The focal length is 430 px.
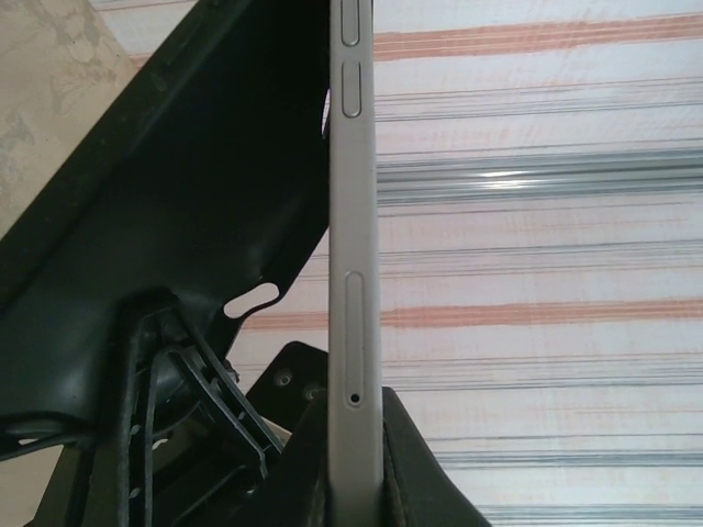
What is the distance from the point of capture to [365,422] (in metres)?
0.068

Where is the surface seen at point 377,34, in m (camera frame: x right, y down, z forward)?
(0.037, -0.276, 0.519)

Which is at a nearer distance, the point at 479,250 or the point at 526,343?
the point at 526,343

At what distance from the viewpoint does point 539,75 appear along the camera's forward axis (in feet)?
1.908

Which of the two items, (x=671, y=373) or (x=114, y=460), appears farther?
(x=671, y=373)

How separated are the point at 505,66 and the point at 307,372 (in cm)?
53.5

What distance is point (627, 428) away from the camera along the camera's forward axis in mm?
654

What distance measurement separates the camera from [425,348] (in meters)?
0.715

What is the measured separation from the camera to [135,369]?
103mm

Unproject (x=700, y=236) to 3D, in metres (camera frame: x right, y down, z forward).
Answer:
(0.623, -0.043, 0.748)

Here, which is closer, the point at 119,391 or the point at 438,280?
the point at 119,391

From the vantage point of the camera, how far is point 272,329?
74.2cm

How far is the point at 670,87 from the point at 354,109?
733 mm

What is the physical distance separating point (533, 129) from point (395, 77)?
0.258 m

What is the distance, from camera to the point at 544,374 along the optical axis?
688 millimetres

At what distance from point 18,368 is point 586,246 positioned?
83.4 centimetres

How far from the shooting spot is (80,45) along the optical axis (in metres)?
0.449
